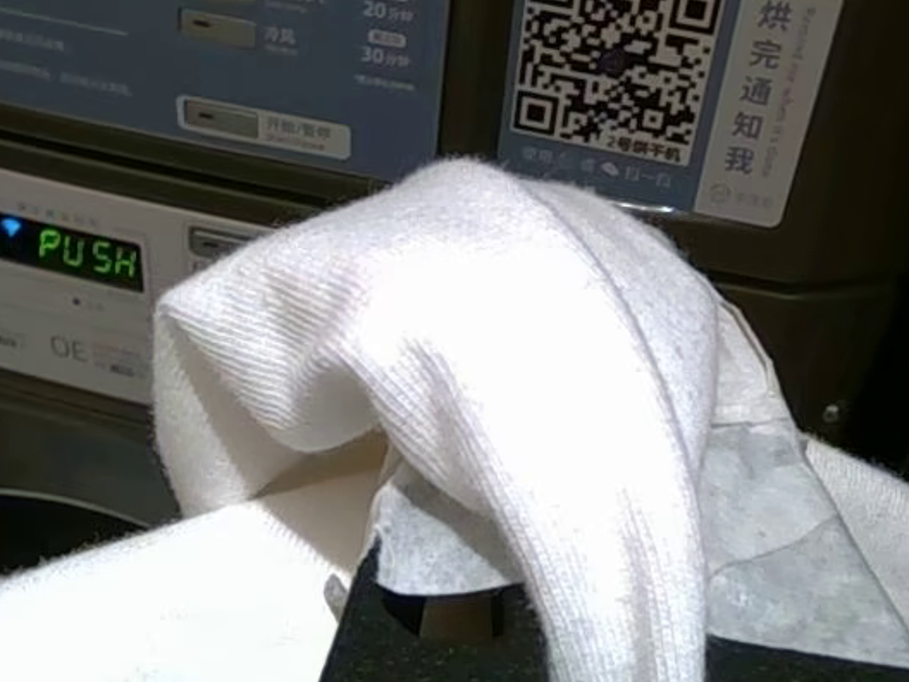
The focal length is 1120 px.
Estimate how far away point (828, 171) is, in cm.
36.7
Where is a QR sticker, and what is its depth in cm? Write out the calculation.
Pixel: (618, 26)
Edges: (521, 40), (710, 78)
Apparent span = √((710 - 521)² + (78 - 40)²) = 193 px
Actual span ≈ 6.1 cm
Depth = focal length · actual span / apparent span = 1120 · 6.1 / 193 = 35.4 cm
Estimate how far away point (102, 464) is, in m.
0.535
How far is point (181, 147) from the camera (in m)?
0.406
